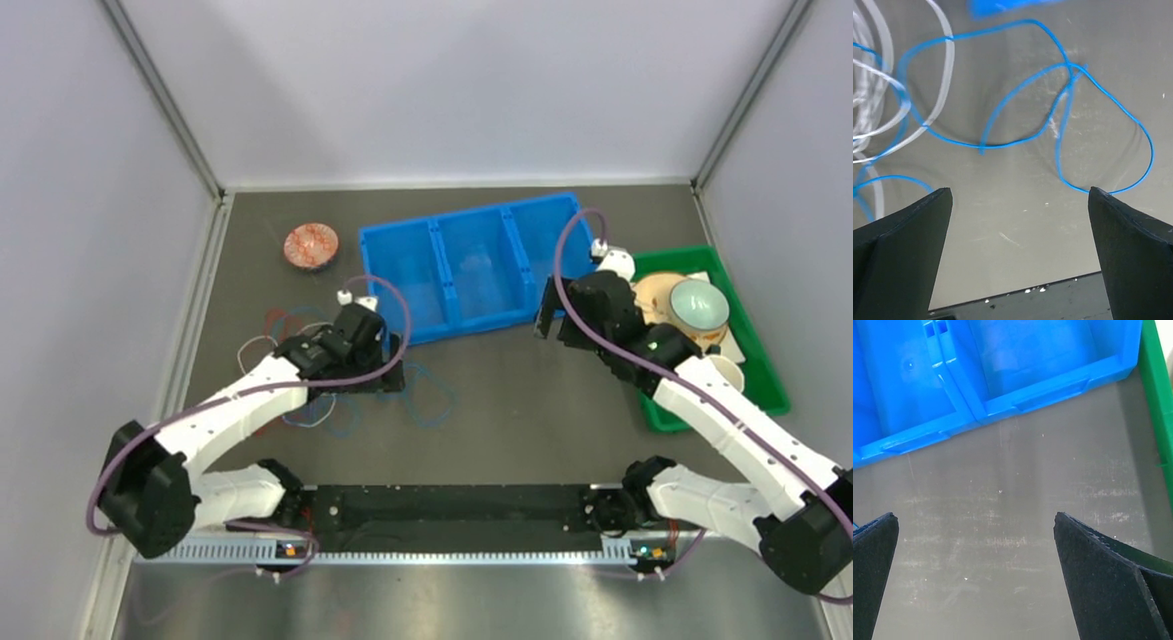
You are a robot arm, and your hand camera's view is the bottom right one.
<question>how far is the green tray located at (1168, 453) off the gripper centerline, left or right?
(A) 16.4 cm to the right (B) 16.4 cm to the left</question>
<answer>A</answer>
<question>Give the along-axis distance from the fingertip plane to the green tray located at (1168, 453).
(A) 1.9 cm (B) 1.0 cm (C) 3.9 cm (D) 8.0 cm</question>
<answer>D</answer>
